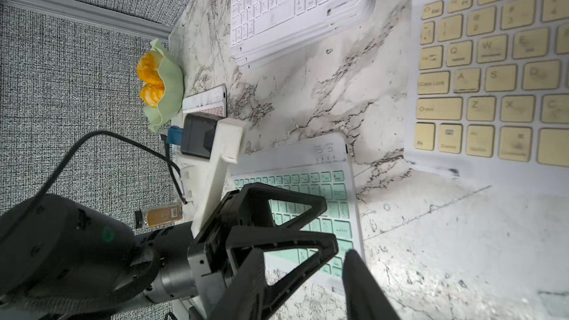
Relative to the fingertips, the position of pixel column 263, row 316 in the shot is lower.
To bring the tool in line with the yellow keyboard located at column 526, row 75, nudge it right.
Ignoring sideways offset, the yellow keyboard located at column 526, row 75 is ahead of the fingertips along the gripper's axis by 0.07 m.
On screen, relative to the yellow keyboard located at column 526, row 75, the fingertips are lower.
